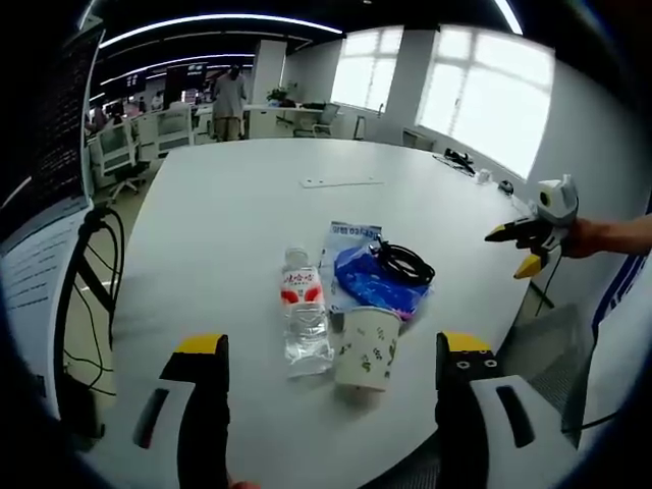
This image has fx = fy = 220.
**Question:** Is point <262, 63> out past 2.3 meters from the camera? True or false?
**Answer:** True.

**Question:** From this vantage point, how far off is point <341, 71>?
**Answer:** 3.34 meters.

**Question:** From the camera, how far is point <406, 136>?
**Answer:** 2.19 meters.

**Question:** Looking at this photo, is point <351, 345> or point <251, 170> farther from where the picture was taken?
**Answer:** Point <251, 170>.

